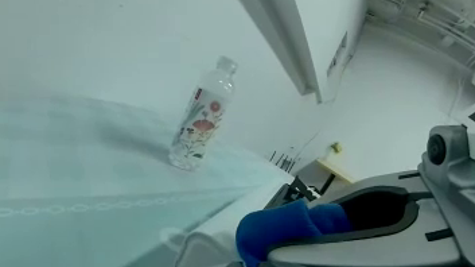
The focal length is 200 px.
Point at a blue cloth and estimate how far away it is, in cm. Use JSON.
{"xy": [264, 229], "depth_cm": 12.4}
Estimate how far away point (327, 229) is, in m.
0.119
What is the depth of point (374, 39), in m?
2.464
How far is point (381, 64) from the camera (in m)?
2.466
